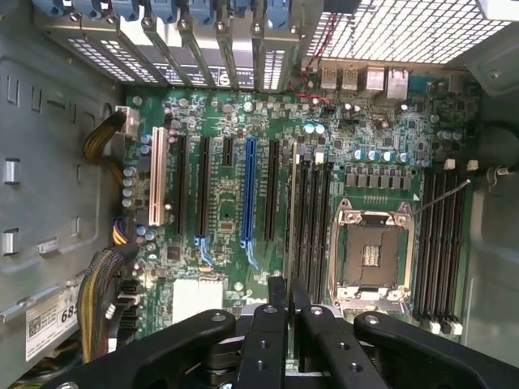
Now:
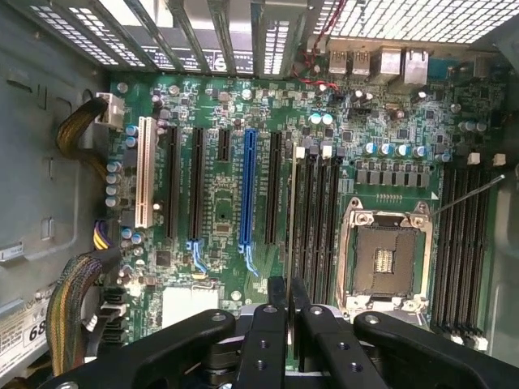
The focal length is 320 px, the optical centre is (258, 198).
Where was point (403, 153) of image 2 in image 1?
[388, 159]
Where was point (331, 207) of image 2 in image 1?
[323, 207]
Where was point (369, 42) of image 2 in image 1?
[356, 62]
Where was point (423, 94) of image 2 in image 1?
[405, 106]
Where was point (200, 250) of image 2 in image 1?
[207, 245]
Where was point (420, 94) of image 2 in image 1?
[402, 106]
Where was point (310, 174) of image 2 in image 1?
[304, 178]
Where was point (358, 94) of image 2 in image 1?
[347, 106]
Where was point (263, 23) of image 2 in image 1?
[262, 52]
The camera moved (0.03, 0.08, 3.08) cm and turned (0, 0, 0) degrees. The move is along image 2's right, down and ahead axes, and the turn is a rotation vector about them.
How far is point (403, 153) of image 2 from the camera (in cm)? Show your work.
Match in image 1: (388, 159)
Lens distortion: small
With the camera's turn undone = (388, 159) rotated by (0, 0, 0) degrees = (388, 159)
Parallax in x = 388 - 403 = -15 px
Pixels from centre = 388 - 258 = 130 px
Depth = (focal length * move right - pixels from centre * move ahead) / parallax = (320 * 0.03 - 130 * 3.08) / (-15) = (9.6 - 400.4) / (-15) = -390.8 / (-15) = 26.1 cm
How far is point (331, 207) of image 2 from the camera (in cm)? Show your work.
Match in image 1: (323, 207)
Lens distortion: small
With the camera's turn undone = (323, 207) rotated by (0, 0, 0) degrees = (323, 207)
Parallax in x = 323 - 331 = -8 px, too small to triangulate
Estimated depth: about 25.7 cm
